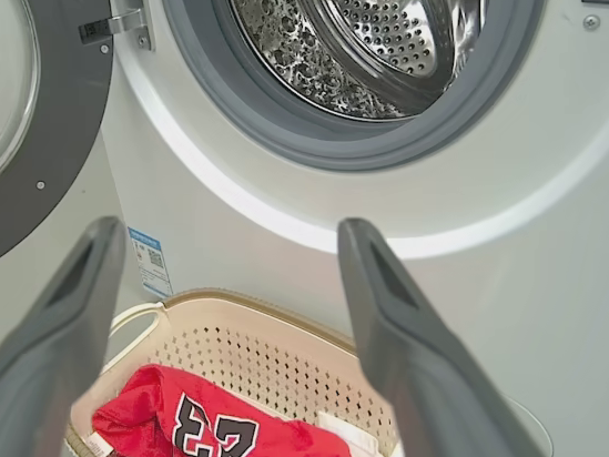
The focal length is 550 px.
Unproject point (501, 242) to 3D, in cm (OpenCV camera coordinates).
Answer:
(13.4, 0.9, 40.7)

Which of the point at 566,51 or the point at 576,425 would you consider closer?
the point at 566,51

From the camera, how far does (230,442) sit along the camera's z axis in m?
0.481

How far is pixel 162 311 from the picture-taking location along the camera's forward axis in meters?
0.552

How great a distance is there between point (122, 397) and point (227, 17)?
0.378 meters

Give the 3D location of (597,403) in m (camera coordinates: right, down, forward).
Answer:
(0.209, 0.127, 0.433)

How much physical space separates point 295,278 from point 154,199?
0.197 m

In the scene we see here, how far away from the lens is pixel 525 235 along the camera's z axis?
39.7cm

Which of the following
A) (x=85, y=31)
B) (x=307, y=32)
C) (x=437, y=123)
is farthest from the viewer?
(x=307, y=32)

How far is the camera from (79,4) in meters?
0.454

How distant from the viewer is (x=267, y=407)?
57.3 cm

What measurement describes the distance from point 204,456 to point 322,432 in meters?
0.110

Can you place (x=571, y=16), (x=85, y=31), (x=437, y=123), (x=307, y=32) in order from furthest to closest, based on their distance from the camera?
(x=307, y=32) → (x=85, y=31) → (x=437, y=123) → (x=571, y=16)

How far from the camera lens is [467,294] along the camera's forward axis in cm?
44.3

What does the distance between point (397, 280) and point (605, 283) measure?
338 mm

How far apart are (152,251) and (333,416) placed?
29.2 cm

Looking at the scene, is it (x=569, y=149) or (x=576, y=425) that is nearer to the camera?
(x=569, y=149)

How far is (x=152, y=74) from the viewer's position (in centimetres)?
54.0

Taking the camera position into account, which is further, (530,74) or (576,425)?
(576,425)

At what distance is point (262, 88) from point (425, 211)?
0.187 meters

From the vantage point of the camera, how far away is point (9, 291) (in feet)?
2.647

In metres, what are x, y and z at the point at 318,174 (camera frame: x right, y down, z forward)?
(0.010, -0.048, 0.485)

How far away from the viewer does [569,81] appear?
0.353 metres
